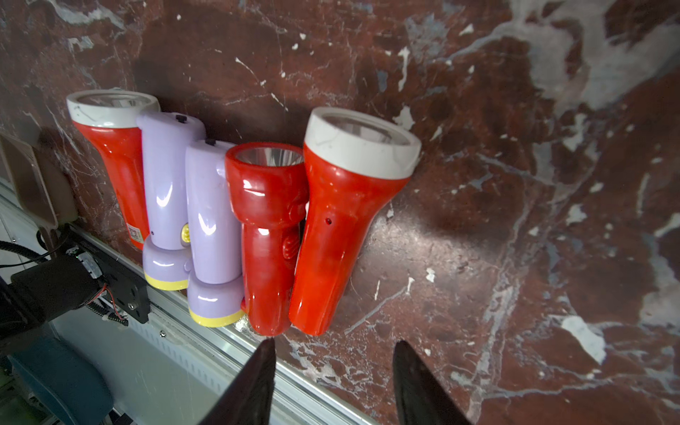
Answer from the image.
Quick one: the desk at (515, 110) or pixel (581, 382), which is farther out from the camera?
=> Pixel (581, 382)
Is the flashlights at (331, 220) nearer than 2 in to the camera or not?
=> No
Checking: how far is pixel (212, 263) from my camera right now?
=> 6.3 in
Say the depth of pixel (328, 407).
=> 8.8 in
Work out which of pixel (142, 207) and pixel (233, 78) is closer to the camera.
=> Pixel (233, 78)
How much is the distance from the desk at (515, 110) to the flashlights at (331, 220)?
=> 3.5 in
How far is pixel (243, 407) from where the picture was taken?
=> 2.5 in
